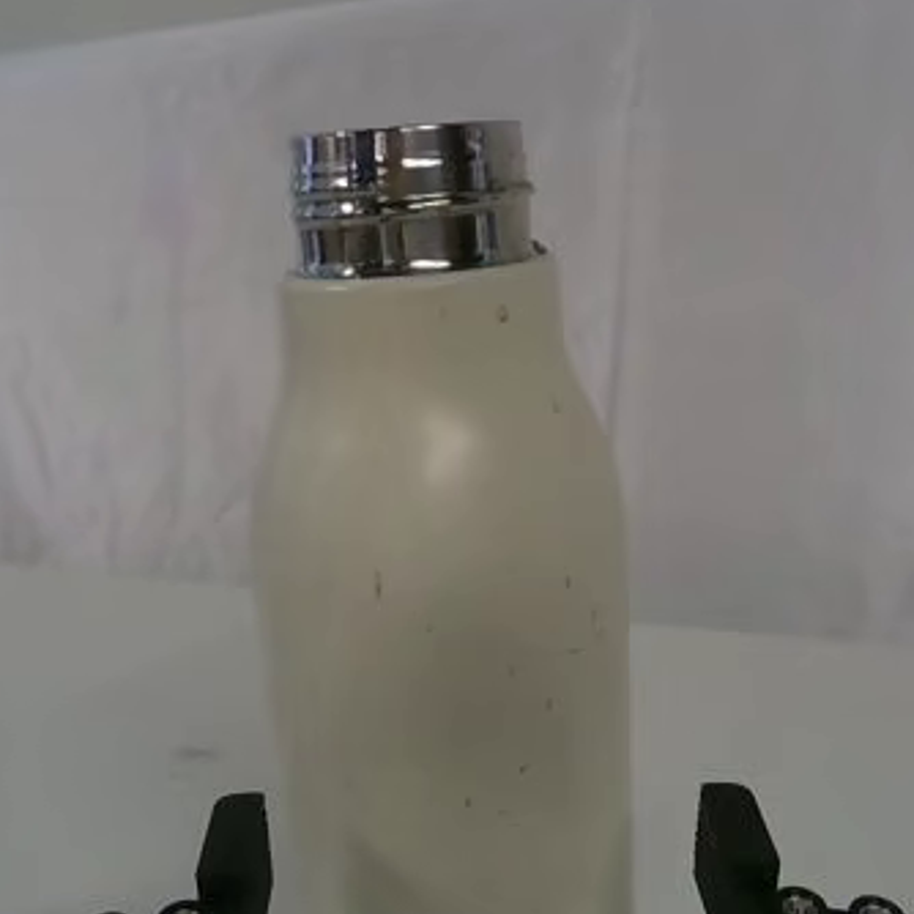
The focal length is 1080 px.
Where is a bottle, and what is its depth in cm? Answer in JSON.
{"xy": [441, 565], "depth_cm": 16.9}
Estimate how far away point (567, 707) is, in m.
0.181
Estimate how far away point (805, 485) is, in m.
0.527
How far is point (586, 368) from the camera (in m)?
0.553
